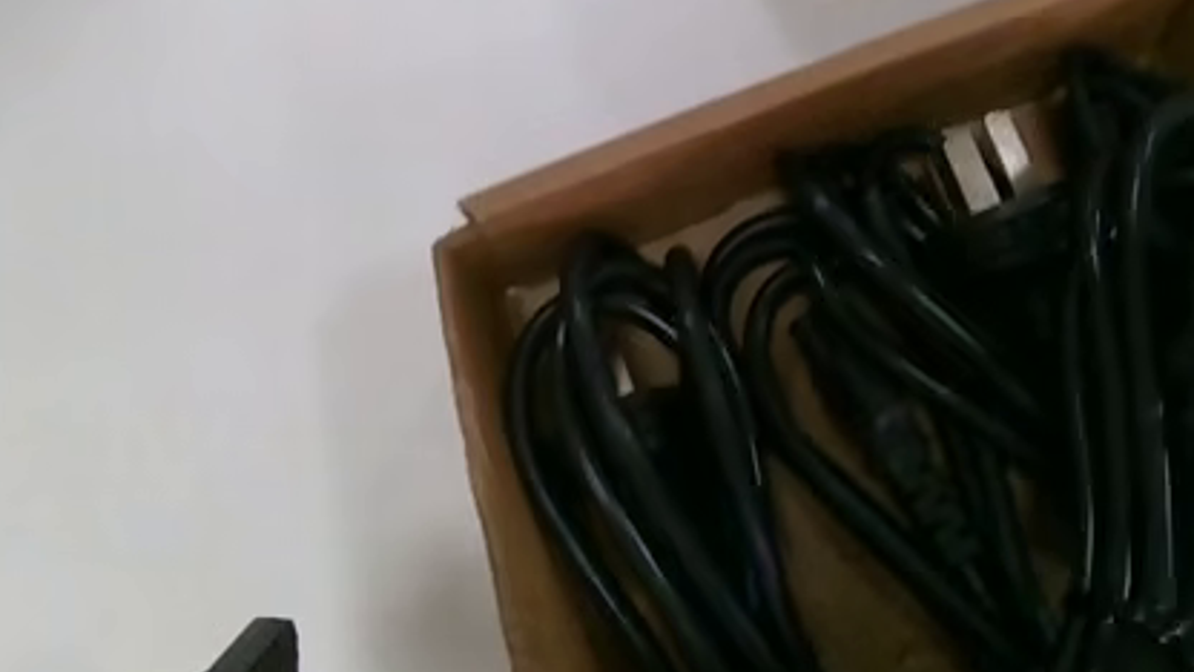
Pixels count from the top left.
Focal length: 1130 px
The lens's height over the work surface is 27.7 cm.
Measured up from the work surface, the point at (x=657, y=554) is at 4.3 cm.
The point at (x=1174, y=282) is 6.3 cm above the work surface.
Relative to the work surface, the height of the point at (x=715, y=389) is 3.6 cm.
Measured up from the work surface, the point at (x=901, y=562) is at 1.8 cm.
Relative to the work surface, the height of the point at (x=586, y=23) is 0.0 cm.
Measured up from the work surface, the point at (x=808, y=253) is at 2.2 cm.
